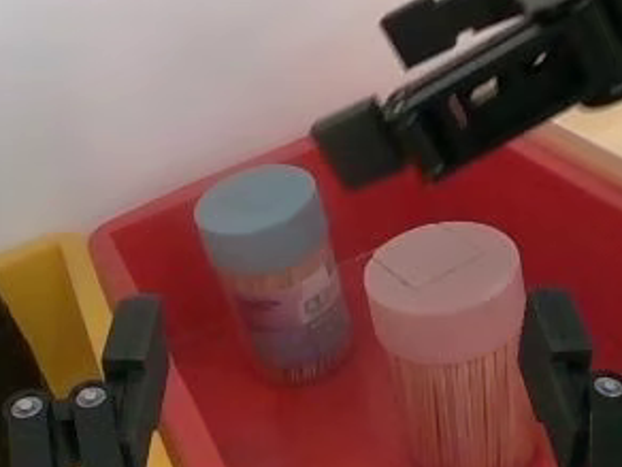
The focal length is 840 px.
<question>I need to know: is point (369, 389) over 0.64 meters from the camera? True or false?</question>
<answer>false</answer>
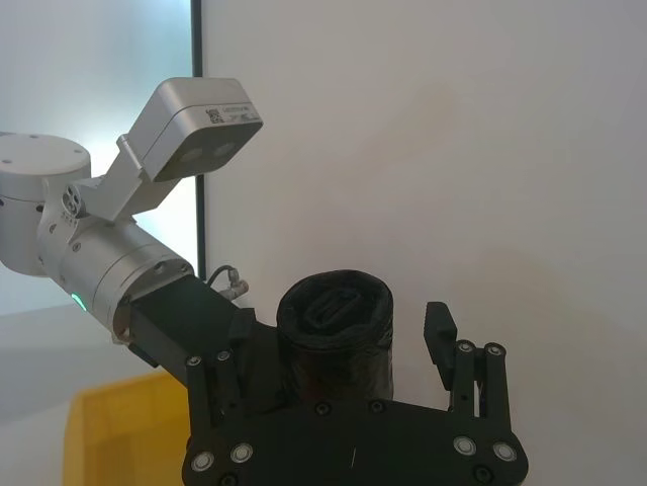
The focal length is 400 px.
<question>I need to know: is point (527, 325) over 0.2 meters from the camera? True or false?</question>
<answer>true</answer>
